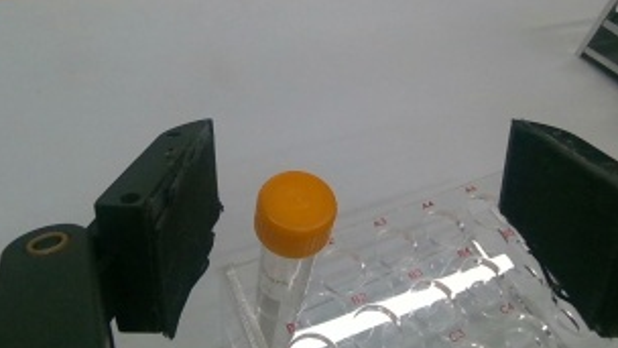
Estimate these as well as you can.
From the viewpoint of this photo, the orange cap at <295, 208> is 11.1 cm away.
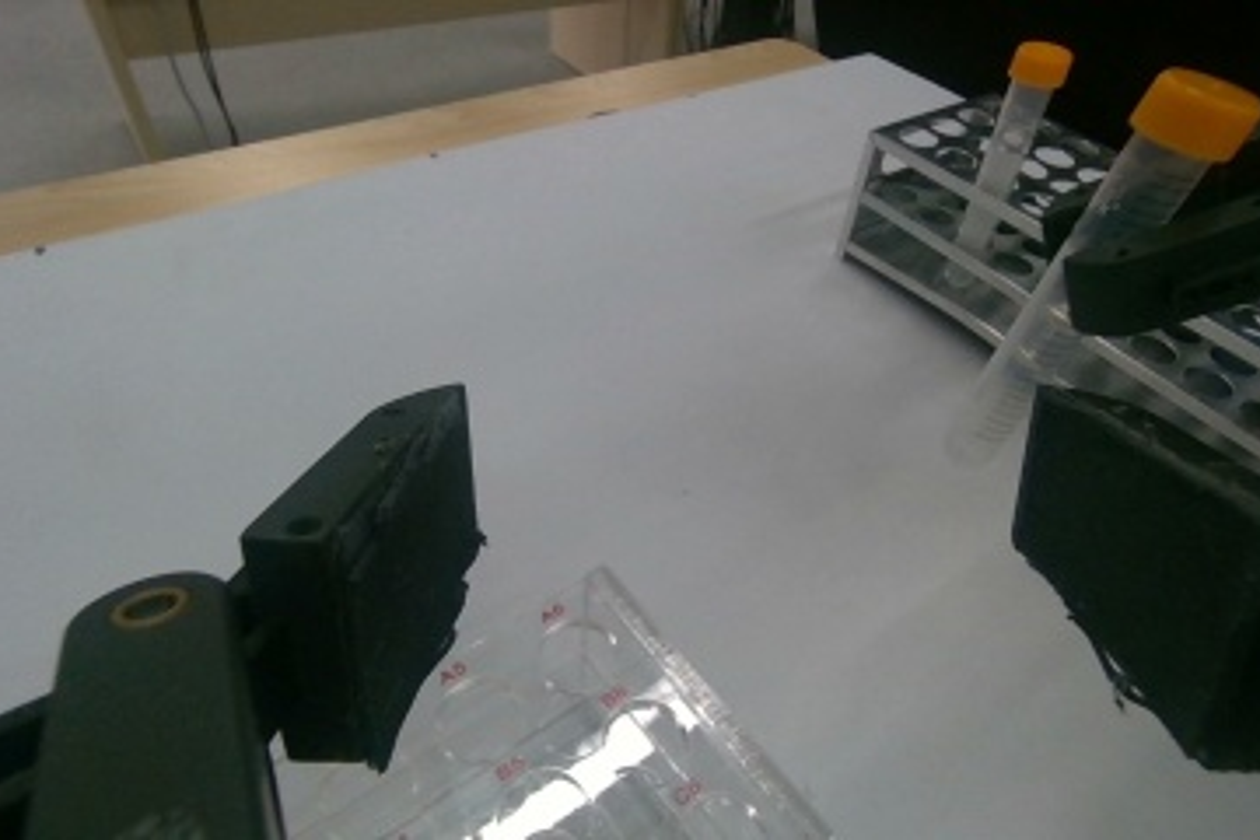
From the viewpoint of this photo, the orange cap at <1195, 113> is 15.0 cm away.
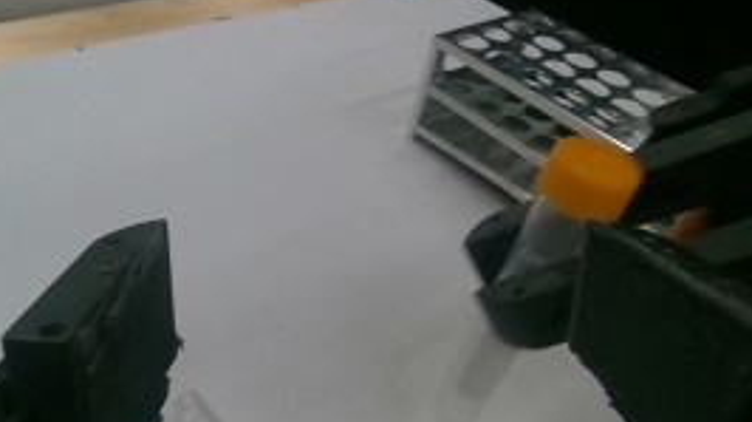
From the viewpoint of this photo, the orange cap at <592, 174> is 13.8 cm away.
